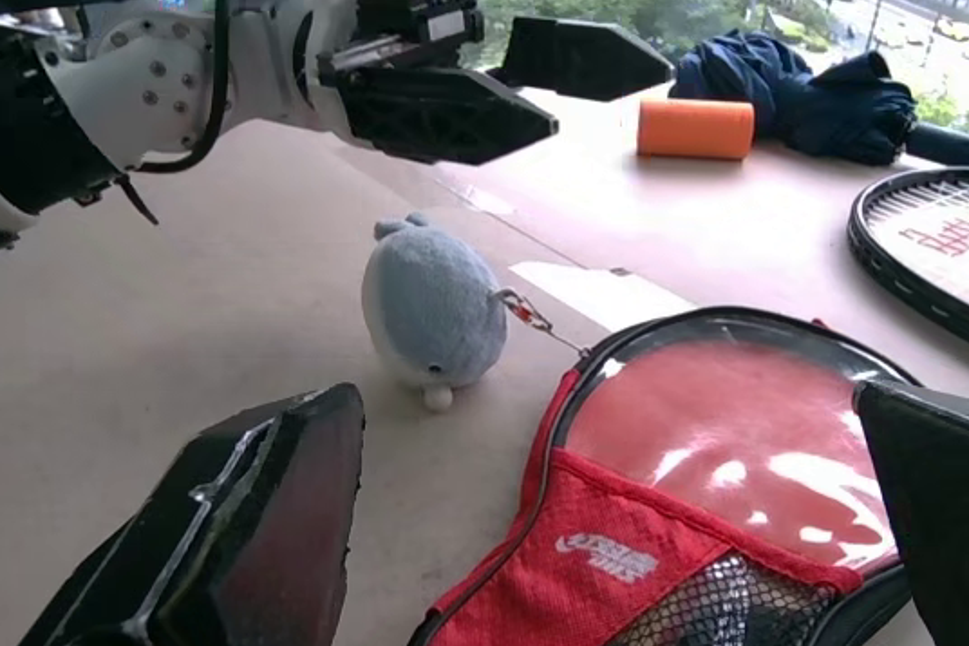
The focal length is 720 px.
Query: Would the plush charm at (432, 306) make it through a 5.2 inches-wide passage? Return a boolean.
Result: True
